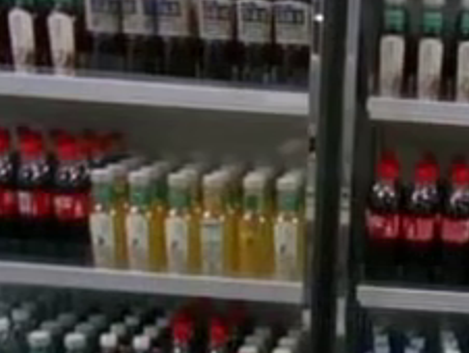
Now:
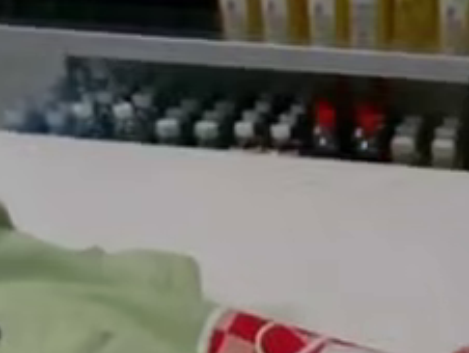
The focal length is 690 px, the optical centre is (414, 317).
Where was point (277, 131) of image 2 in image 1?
[138, 342]
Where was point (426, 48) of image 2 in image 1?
[264, 276]
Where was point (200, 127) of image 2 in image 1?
[69, 339]
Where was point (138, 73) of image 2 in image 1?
[20, 291]
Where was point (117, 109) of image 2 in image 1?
out of view
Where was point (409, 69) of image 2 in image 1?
[249, 292]
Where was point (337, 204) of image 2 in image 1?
out of view
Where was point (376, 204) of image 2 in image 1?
out of view
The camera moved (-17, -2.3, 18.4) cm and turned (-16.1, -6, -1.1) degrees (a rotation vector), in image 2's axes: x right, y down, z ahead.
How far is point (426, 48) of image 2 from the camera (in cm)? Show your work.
Match in image 1: (264, 276)
Lens distortion: small
Corrected for the turn = (264, 276) rotated by (16.1, 6, 1.1) degrees = (335, 73)
Disparity in x = 335 − 426 = -91 px
Pixels from centre = 335 − 414 = -79 px
Depth = (focal length × move right − pixels from centre × move ahead) ÷ disparity = (690 × (-17) − (-79) × 18.4) ÷ (-91) = (-11730 − (-1453.6)) ÷ (-91) = -10276.4 ÷ (-91) = 112.9 cm
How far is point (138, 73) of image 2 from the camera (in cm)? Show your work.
Match in image 1: (20, 291)
Lens distortion: small
Corrected for the turn = (20, 291) rotated by (16.1, 6, 1.1) degrees = (96, 89)
Disparity in x = 96 − 138 = -42 px
Pixels from centre = 96 − 414 = -318 px
Depth = (focal length × move right − pixels from centre × move ahead) ÷ disparity = (690 × (-17) − (-318) × 18.4) ÷ (-42) = (-11730 − (-5851.2)) ÷ (-42) = -5878.8 ÷ (-42) = 140.0 cm
